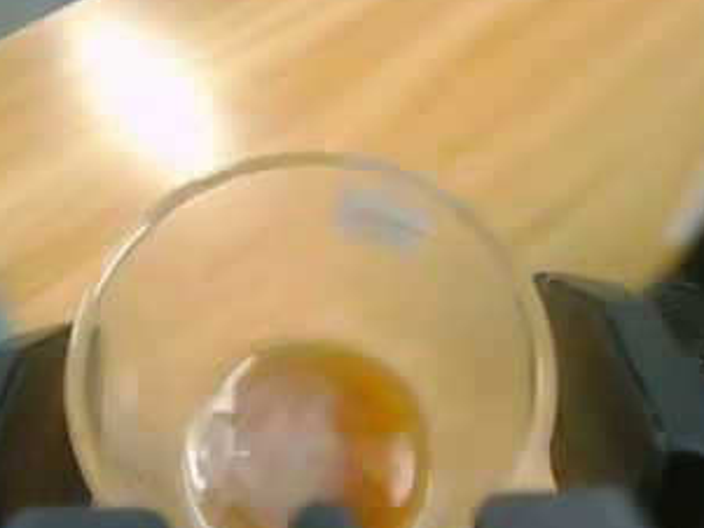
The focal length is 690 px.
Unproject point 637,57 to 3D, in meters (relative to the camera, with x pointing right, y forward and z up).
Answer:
(0.144, 0.382, 0.103)

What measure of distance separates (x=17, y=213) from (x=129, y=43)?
117 mm

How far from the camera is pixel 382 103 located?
0.359 metres

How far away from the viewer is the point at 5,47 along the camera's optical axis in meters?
0.373

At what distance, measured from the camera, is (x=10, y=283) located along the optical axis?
0.960 feet

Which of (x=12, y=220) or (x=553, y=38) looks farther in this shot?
(x=553, y=38)

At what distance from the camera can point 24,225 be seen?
310 millimetres

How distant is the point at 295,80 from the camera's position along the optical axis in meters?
0.366

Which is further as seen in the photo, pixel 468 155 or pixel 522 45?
pixel 522 45

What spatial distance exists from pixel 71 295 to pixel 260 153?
11.1 centimetres

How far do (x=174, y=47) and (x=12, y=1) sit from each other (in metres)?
1.420

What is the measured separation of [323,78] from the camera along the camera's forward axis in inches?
14.47

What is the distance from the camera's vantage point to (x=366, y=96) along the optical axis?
1.184 feet

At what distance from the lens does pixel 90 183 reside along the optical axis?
0.325 m

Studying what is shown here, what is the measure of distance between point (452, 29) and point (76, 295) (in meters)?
0.238

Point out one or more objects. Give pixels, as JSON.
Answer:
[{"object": "clear glass cup", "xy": [312, 342]}]

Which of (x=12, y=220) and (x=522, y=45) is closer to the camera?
(x=12, y=220)

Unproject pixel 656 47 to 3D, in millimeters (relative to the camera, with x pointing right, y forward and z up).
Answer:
(154, 386, 108)
